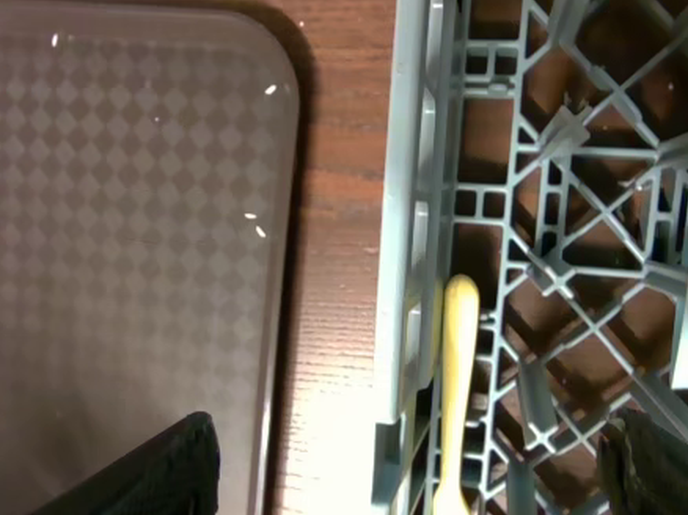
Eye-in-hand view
How far to the left or right of where the gripper is pointing is the yellow spoon near (448,498)? A rough figure will do. Answer: 22 millimetres to the right
how far do the fingers have to go forward to get to the yellow spoon near (448,498)
A rough figure will do. Answer: 115 millimetres
vertical gripper-frame offset to the yellow spoon near (448,498)? A rough figure will do. Answer: 143 millimetres down
